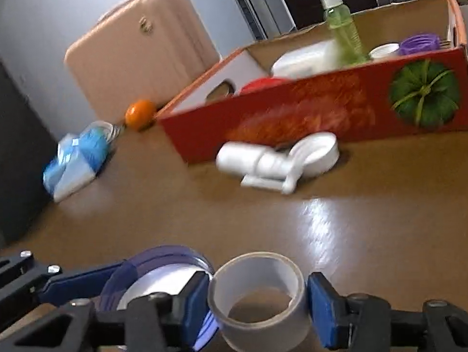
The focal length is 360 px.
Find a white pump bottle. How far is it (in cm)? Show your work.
Pixel: (258, 160)
Opposite edges: (255, 187), (262, 146)
Size in pixels = sqrt((262 - 255)^2 + (187 - 146)^2) = 42 px
Physical size: about 3.6 cm
Distance from the camera = focal length * physical size / size in pixels = 360 * 3.6 / 42 = 30.9 cm
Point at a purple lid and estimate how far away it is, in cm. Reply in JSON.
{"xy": [424, 42], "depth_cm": 38.8}
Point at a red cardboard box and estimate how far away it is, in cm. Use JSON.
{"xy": [331, 114], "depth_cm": 29.3}
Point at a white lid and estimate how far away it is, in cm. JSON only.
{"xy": [316, 151], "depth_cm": 29.0}
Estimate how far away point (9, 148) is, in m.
0.56
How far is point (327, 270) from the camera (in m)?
0.21
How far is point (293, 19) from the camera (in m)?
4.48
